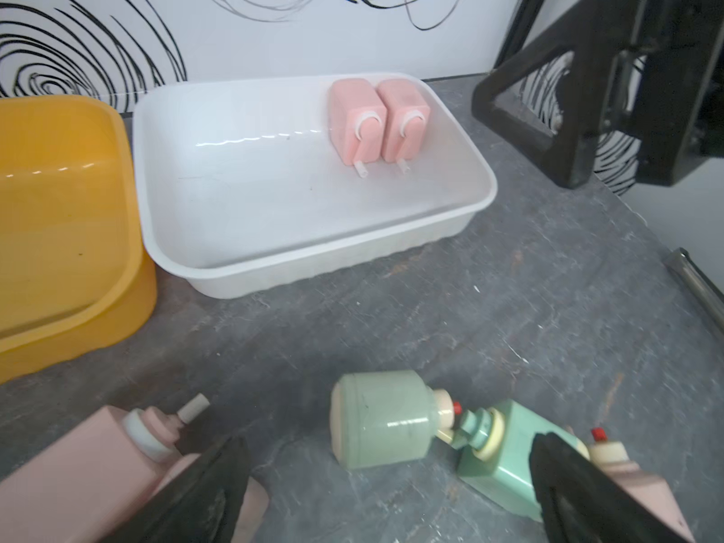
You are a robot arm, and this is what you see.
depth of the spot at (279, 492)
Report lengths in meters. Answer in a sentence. The spot at (279, 492) sits 0.240 m from the camera.
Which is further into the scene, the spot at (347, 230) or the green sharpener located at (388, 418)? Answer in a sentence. As for the spot at (347, 230) and the green sharpener located at (388, 418), the farther away is the spot at (347, 230).
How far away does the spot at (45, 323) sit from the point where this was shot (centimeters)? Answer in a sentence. The spot at (45, 323) is at a depth of 28.3 cm.
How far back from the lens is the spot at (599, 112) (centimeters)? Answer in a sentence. The estimated depth of the spot at (599, 112) from the camera is 10.9 cm.
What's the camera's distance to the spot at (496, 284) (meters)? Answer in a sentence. Seen from the camera, the spot at (496, 284) lies at a depth of 0.358 m.
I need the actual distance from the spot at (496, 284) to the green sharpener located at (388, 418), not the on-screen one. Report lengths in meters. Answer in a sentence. As the crow flies, the spot at (496, 284) to the green sharpener located at (388, 418) is 0.235 m.
